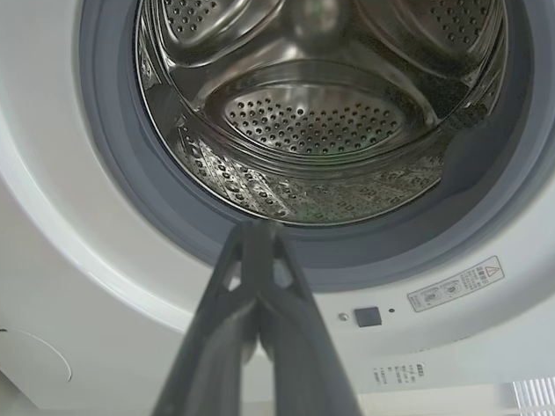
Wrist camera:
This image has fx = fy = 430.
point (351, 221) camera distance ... 44.2 centimeters
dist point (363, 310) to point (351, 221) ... 8.9 centimeters
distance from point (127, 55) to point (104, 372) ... 35.4 centimeters
